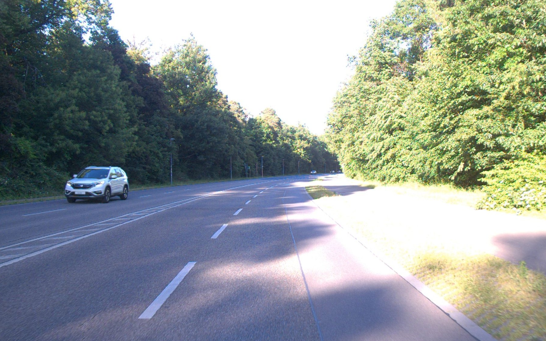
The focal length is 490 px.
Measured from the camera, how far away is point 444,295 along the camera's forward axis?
616 centimetres

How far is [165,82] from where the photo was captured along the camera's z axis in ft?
227

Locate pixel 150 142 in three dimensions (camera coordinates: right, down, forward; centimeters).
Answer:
(-1352, -299, 5430)

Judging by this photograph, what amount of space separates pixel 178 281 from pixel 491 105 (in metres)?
14.7

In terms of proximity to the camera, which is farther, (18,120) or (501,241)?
(18,120)

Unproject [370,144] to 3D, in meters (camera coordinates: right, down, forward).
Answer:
(8.58, -2.19, 42.85)

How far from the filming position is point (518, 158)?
1751cm

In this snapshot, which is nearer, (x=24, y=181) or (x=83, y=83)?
(x=24, y=181)

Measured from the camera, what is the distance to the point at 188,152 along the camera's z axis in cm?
7619

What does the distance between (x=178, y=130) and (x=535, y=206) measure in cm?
6295

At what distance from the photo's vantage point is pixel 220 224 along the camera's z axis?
1398 centimetres

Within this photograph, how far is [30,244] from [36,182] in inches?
945

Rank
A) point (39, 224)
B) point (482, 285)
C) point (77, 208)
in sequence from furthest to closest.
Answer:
point (77, 208)
point (39, 224)
point (482, 285)

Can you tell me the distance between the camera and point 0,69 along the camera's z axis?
28536mm

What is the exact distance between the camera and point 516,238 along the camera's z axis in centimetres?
1036

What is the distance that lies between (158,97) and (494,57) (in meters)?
46.3

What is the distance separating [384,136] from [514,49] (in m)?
23.5

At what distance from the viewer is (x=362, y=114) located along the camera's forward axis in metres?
57.9

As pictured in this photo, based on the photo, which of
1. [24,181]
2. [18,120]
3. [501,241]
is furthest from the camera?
[18,120]

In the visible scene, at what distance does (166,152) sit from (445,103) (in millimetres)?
39376

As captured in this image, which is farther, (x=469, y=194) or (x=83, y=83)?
(x=83, y=83)

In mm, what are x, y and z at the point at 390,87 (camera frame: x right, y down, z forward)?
(9874, -6635, 40810)

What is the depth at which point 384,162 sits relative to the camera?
134 feet
